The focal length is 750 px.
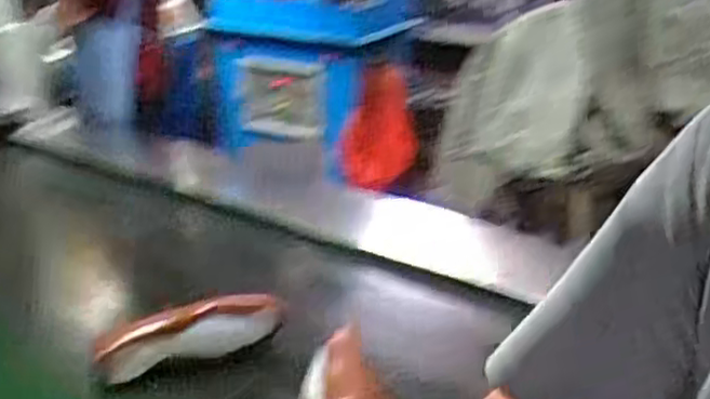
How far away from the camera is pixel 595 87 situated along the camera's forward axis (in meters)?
1.638

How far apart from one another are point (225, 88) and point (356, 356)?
6.522ft

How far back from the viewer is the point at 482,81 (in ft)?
6.322

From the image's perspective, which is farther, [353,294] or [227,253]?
[227,253]

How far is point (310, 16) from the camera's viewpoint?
2.761 metres

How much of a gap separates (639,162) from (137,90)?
58.22 inches

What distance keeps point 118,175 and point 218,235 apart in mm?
378

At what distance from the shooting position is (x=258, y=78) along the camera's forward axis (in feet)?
9.227

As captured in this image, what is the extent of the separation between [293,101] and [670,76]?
1488 millimetres

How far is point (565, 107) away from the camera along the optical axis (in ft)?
5.977

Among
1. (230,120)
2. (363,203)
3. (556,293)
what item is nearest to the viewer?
(556,293)

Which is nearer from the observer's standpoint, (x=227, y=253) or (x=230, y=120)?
(x=227, y=253)

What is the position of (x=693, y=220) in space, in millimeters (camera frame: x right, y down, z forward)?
(131, 8, 305)

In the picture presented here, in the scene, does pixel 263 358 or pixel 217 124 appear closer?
pixel 263 358

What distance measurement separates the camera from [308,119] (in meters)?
2.843

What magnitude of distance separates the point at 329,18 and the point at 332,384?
2.036 meters

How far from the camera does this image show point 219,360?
43.25 inches

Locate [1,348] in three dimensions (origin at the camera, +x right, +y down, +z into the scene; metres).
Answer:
(-0.602, 0.254, 1.225)

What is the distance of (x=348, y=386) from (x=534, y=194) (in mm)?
913

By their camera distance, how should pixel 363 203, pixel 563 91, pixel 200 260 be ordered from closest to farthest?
pixel 200 260 < pixel 363 203 < pixel 563 91

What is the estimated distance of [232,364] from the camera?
1106 mm

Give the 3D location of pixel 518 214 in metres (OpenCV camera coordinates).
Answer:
(0.359, 0.035, 1.697)

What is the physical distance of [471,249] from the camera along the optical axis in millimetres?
1746
